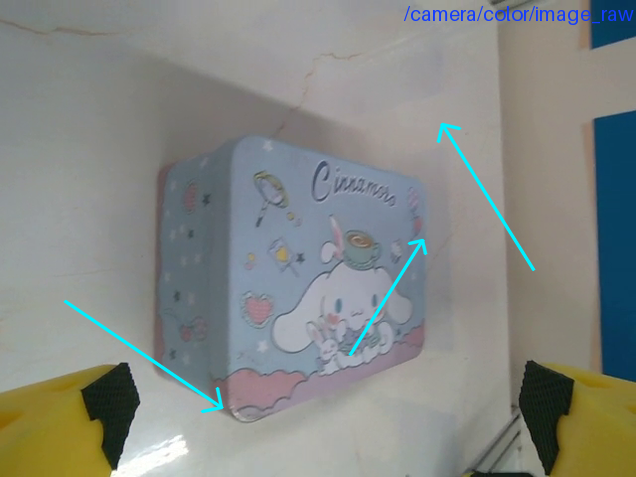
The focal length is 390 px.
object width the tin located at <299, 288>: 127 mm.
